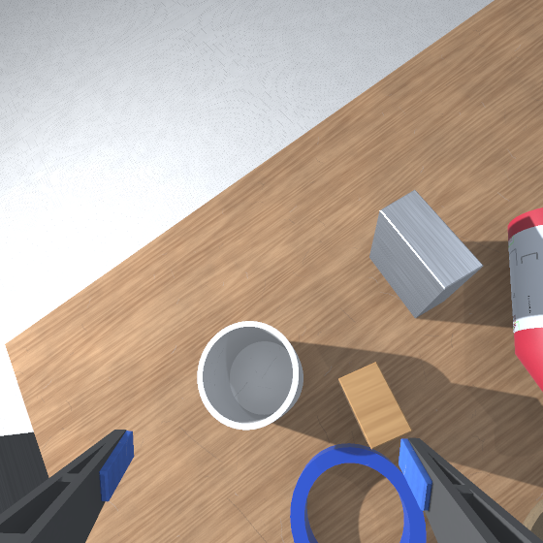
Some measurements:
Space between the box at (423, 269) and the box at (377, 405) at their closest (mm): 63
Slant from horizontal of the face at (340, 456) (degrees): 0
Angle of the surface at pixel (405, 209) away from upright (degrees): 90
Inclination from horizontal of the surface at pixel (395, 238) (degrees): 89
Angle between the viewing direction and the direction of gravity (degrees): 22
